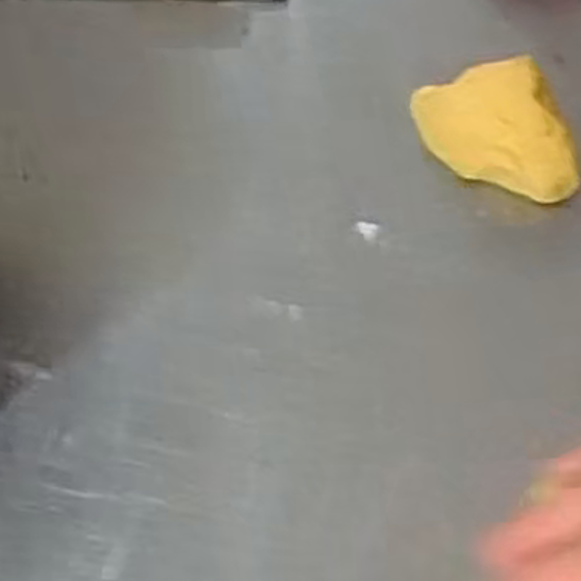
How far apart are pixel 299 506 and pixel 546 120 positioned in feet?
0.556

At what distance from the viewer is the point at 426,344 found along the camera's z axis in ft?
1.369

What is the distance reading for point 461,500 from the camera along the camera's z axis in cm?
38.4

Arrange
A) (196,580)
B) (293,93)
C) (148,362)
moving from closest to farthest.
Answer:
(196,580) → (148,362) → (293,93)

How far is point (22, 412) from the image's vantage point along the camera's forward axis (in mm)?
415

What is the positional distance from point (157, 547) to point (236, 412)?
0.053 m

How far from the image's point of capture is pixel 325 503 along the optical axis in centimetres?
39.1

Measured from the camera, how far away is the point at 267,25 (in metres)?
0.485

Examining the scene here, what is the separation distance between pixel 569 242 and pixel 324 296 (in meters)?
0.099

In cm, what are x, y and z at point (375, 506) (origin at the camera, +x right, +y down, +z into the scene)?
(2.9, 7.3, 38.8)

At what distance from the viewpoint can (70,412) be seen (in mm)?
414

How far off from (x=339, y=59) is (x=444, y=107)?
0.064 meters

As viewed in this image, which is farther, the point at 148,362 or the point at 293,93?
the point at 293,93

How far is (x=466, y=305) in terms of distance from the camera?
424mm

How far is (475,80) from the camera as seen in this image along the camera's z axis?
432 mm

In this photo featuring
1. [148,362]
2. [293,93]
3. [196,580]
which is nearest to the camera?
[196,580]

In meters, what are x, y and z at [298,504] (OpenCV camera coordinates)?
(0.003, 0.072, 0.391)

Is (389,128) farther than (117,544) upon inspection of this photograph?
Yes

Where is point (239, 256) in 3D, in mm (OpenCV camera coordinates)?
(-19, -13, 436)

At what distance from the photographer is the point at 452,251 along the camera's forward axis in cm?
43.3

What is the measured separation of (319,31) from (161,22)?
70mm

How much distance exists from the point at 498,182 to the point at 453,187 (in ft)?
0.063

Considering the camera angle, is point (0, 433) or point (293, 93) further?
point (293, 93)
